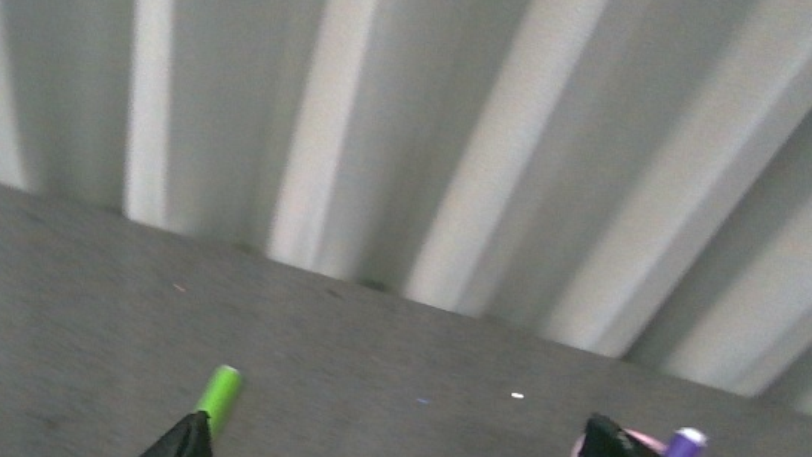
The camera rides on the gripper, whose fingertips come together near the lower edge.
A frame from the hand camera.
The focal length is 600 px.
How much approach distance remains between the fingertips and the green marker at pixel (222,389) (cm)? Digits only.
25.9

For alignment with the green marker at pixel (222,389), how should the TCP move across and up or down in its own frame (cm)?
left: 8.9, down: 18.7

